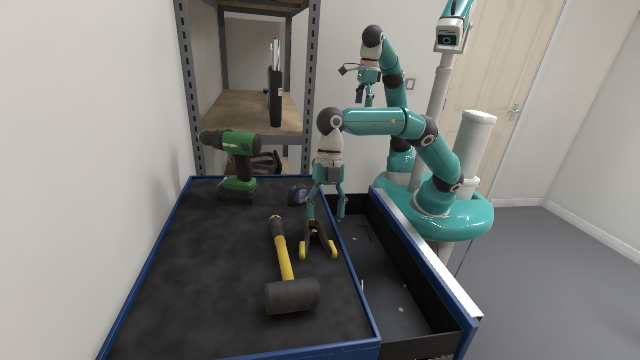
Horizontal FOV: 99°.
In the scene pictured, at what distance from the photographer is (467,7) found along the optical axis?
0.904 meters

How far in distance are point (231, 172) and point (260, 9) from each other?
1.044 m

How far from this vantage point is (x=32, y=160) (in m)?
0.318

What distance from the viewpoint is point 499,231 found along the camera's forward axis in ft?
8.388

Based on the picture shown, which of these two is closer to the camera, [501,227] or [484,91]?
[484,91]

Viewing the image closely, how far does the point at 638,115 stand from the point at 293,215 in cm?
313.6

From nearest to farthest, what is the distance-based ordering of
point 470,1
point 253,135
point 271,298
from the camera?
point 271,298 < point 253,135 < point 470,1

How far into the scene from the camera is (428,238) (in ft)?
3.635

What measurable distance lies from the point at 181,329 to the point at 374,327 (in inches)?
13.61

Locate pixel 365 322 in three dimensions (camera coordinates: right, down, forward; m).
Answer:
(0.087, 0.273, 0.529)

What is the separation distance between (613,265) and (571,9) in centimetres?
207.1

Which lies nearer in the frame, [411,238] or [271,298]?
[271,298]

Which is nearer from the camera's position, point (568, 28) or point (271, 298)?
point (271, 298)

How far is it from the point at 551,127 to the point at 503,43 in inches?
41.72

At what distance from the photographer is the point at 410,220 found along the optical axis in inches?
43.56

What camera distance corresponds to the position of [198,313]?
518 millimetres

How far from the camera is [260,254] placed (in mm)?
672

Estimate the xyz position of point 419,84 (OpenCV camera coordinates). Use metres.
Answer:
(0.793, -0.761, 2.202)

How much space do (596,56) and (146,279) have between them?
3.528m

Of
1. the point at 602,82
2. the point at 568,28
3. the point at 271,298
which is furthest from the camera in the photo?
the point at 602,82

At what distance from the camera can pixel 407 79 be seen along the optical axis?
84.82 inches

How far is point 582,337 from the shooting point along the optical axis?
1.630 m

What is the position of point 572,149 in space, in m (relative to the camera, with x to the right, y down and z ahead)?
(2.530, -0.306, 2.769)
